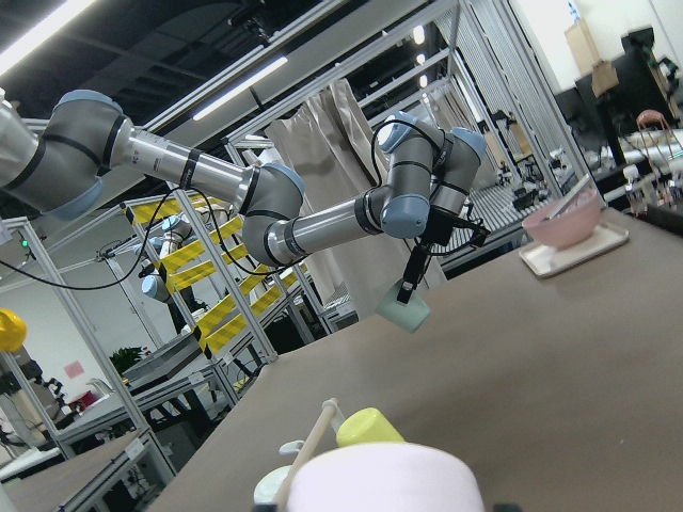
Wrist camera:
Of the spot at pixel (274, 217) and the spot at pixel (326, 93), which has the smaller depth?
spot at pixel (274, 217)
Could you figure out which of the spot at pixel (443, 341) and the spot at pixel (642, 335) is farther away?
spot at pixel (443, 341)
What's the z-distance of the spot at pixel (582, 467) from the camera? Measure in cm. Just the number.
54.1
